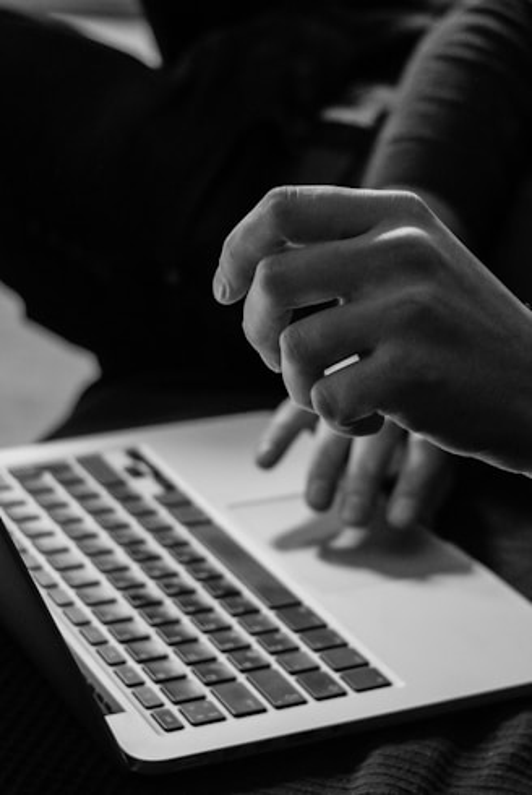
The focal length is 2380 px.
depth at the space bar key at <244, 565> - 132 cm
